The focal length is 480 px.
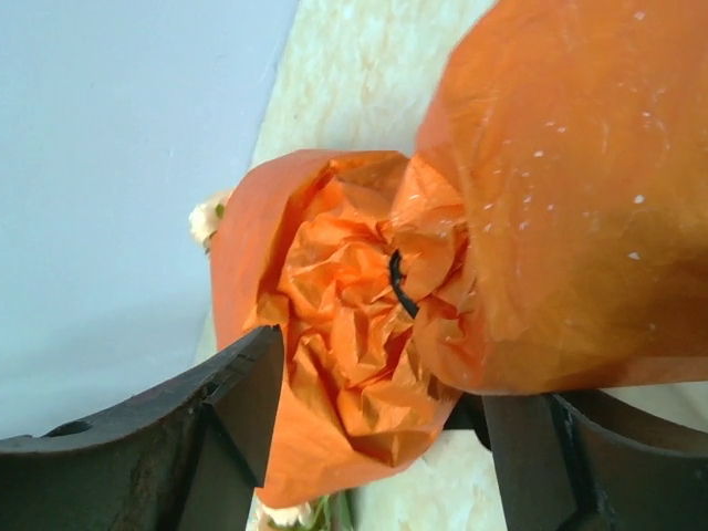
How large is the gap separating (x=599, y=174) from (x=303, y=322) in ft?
0.555

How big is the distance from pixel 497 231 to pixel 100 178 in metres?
0.522

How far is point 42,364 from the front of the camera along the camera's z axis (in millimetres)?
664

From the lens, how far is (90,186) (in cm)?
52.4

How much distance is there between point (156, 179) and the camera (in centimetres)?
54.5

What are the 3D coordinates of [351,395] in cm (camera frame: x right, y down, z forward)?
(-0.1, 5.9, 21.8)

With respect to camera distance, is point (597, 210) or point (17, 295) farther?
point (17, 295)

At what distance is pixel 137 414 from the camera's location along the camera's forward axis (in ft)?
0.270

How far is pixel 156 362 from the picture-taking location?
73.9cm

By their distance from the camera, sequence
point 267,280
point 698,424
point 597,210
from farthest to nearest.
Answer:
point 267,280, point 698,424, point 597,210

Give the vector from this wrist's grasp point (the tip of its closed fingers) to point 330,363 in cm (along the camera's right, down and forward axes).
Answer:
(-1.8, 2.4, 7.5)

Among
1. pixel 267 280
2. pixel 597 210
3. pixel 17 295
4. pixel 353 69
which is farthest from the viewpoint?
pixel 17 295

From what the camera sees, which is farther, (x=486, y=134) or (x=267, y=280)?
(x=267, y=280)

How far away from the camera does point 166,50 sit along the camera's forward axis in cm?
46.1

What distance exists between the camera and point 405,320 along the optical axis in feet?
0.637

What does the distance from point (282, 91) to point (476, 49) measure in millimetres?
419

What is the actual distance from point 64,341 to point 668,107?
729 mm

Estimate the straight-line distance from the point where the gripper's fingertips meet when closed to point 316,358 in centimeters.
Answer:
8.6

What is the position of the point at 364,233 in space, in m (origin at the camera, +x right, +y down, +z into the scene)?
(0.005, -0.014, 0.212)

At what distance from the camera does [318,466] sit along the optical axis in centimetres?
24.2

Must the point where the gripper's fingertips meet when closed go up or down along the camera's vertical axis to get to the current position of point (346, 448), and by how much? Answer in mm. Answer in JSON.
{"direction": "down", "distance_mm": 65}

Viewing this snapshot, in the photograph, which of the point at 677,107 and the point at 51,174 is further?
the point at 51,174

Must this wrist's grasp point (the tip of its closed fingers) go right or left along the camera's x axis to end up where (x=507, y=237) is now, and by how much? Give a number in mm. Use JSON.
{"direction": "right", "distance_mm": 26}

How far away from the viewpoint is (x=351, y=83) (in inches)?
14.85

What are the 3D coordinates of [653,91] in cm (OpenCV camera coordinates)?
(5.3, -3.1, 8.1)

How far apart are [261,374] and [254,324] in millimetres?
116

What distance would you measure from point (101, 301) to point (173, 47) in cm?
33.7
